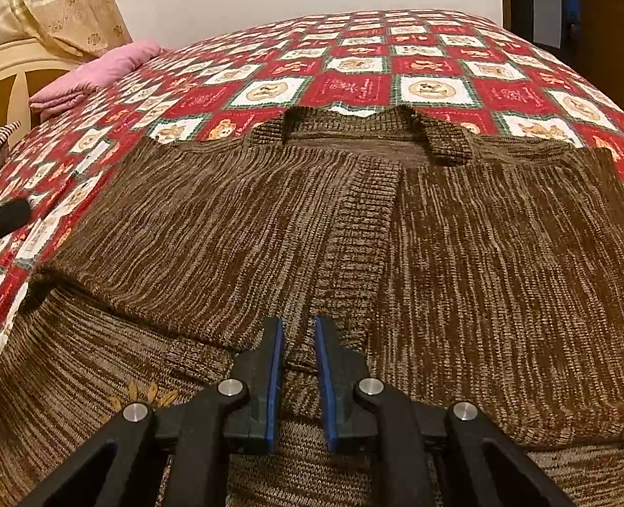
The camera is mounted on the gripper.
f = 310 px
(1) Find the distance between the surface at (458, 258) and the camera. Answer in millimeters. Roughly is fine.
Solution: 132 millimeters
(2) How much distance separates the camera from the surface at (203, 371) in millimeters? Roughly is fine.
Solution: 116 millimeters
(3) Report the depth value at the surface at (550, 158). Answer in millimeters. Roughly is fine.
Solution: 160 millimeters
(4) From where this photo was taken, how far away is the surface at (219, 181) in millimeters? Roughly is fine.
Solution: 206 millimeters
